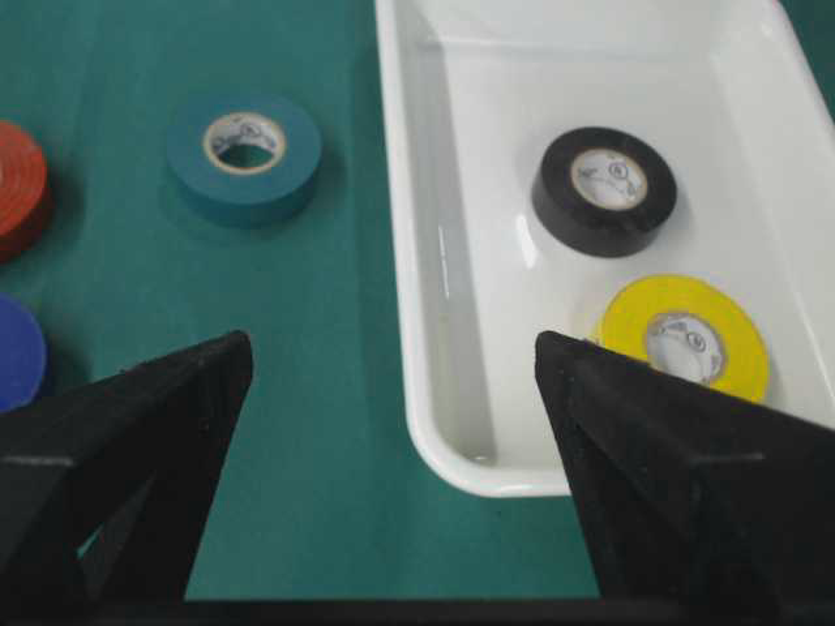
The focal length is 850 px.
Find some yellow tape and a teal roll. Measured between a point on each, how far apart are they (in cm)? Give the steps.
Yellow tape: pixel (650, 309), depth ≈ 36.5 cm
Teal roll: pixel (262, 194), depth ≈ 37.3 cm
Offset across the image ≈ 17.6 cm
Depth offset = 37.3 - 36.5 = 0.8 cm
Distance = sqrt(offset across the image^2 + depth offset^2) = sqrt(17.6^2 + 0.8^2) = 17.6 cm
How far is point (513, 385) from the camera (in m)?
0.360
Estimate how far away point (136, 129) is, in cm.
40.3
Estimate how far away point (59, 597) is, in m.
0.089
